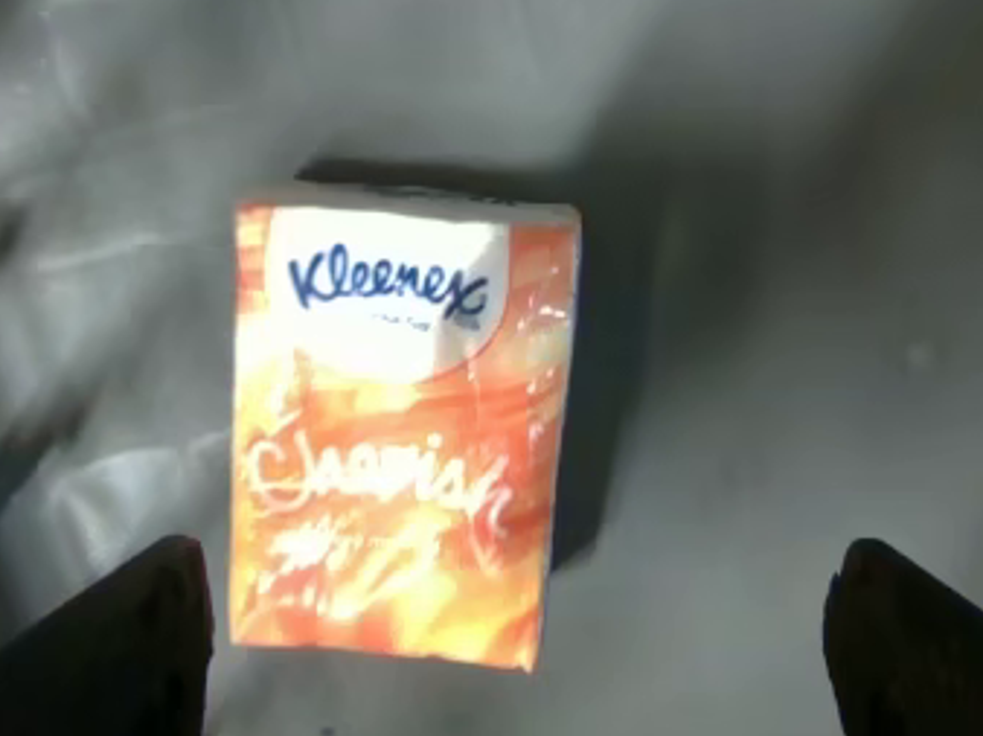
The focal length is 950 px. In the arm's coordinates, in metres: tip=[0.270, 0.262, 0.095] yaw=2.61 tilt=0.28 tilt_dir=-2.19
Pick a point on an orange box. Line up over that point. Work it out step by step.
Orange box: at (402, 286)
Spot straight below the gripper: (496, 444)
Offset right in the image ~ -0.014 m
Offset up in the image ~ 0.023 m
Image right, in the arm's axes = (cos(yaw), sin(yaw)) = (cos(2.61), sin(2.61)) = (-0.862, 0.507)
Image up, in the arm's axes = (-sin(yaw), cos(yaw)) = (-0.507, -0.862)
Move = offset right * image right + offset up * image up = -0.014 * (-0.862, 0.507) + 0.023 * (-0.507, -0.862) = (0.000, -0.027) m
New position = tip + move = (0.270, 0.262) + (0.000, -0.027) = (0.270, 0.235) m
Distance to move = sqrt(0.000**2 + (-0.027)**2) = 0.027 m
Already lined up (within 0.02 m)? 0.027 >= 0.02, so no
